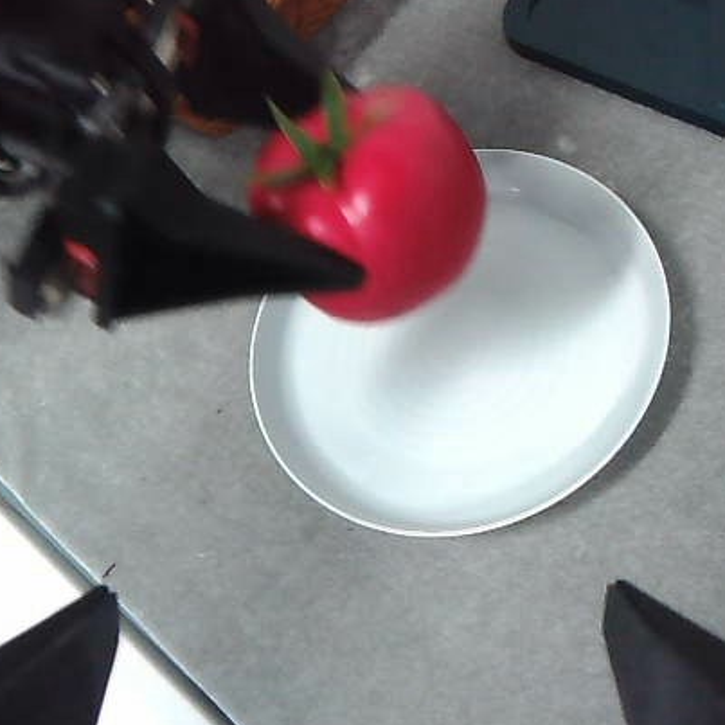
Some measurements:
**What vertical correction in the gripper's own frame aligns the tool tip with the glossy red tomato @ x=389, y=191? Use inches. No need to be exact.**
Go 2 in up.

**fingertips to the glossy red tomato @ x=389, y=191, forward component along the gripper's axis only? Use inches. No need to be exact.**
Roughly 6 in ahead of the tips.

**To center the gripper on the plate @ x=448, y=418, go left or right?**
I'd say right.

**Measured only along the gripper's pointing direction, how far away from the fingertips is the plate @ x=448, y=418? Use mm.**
225 mm ahead.

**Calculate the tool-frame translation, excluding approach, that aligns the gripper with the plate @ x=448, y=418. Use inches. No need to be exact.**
It's 1 in right and 2 in down in the gripper's frame.

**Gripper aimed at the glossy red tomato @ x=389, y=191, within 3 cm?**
no

